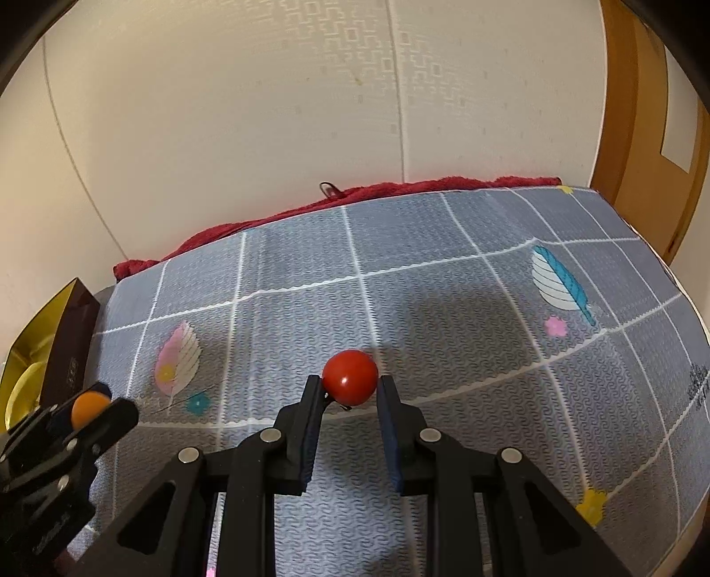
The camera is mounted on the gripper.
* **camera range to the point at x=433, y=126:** 0.249m
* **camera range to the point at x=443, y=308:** 0.177m
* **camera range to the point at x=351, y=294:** 0.199m
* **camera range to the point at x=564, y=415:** 0.112m
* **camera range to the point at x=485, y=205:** 0.245m
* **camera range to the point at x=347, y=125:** 0.242m
